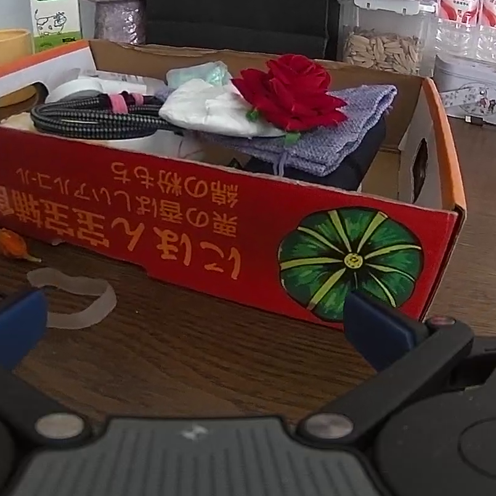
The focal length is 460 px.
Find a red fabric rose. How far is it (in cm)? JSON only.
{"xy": [289, 96], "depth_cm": 22.5}
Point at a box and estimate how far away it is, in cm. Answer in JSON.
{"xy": [282, 246], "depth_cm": 18.3}
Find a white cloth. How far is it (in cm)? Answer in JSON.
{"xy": [196, 107], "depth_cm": 24.8}
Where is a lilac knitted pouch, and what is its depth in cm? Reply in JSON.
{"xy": [320, 151], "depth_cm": 22.6}
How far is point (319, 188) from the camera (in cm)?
16.4
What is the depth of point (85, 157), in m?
0.203
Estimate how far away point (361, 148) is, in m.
0.243
